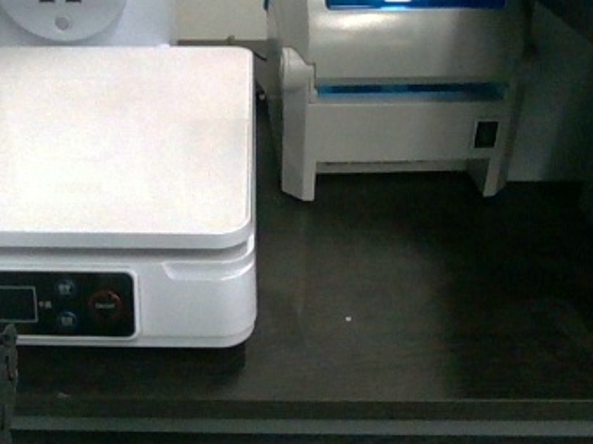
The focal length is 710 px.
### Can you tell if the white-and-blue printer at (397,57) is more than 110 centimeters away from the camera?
no

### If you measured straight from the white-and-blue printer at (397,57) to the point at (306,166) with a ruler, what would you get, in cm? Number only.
10.4

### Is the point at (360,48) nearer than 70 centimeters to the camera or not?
yes

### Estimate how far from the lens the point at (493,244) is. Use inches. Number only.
20.4

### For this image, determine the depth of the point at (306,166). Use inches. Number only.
21.1

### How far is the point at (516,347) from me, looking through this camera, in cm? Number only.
42.7

